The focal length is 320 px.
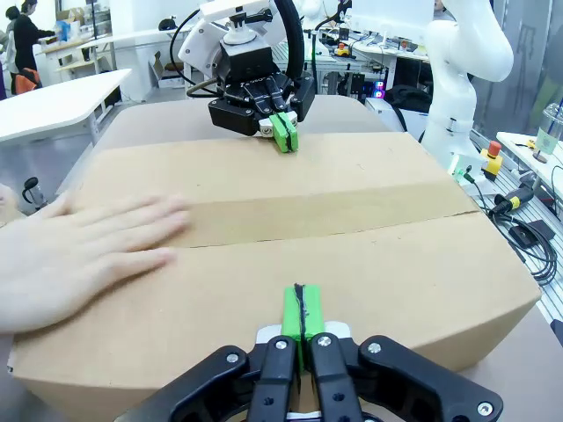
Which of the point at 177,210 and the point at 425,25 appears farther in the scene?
the point at 425,25

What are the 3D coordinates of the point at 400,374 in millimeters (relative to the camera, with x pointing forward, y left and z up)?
(90, -39, -52)

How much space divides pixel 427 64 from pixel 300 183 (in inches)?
89.91

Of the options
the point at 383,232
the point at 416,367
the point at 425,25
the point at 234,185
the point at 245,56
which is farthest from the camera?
the point at 425,25

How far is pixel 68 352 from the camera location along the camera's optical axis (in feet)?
0.43

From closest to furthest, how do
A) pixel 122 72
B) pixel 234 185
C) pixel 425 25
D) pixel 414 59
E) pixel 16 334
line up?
pixel 16 334 < pixel 234 185 < pixel 122 72 < pixel 425 25 < pixel 414 59

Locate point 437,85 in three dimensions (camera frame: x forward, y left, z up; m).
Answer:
(0.628, -0.362, 0.298)

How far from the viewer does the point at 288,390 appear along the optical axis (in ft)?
0.29

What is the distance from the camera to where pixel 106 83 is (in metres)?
0.97

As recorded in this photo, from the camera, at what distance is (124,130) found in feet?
1.94

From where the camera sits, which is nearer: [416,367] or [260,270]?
[416,367]

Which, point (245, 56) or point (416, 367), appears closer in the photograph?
point (416, 367)

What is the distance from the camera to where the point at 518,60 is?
2325mm

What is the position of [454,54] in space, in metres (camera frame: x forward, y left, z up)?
(0.551, -0.375, 0.345)

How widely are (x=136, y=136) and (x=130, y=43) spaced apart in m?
3.26

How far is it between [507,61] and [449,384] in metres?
0.66

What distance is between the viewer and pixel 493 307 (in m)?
0.16

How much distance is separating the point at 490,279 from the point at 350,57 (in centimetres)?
221.0

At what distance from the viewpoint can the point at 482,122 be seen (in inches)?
116.43

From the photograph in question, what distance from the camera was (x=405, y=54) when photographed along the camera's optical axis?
1.85 meters

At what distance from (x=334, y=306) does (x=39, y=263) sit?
18.1 cm

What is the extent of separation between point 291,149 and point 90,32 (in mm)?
4266

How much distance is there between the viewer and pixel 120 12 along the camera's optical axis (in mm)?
2691
